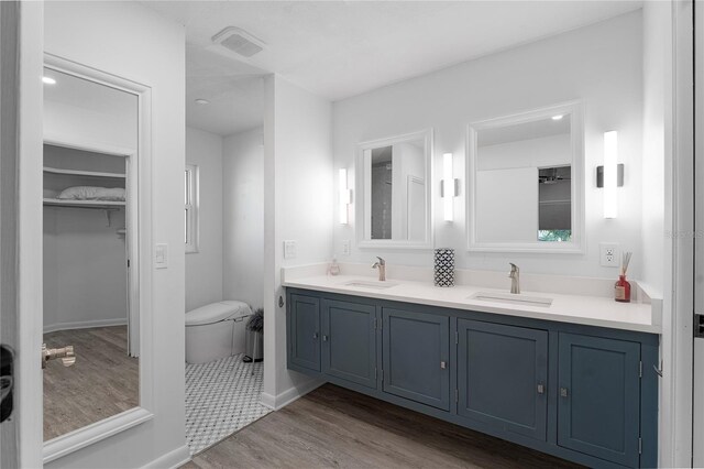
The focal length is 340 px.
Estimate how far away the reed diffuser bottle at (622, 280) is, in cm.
176.2
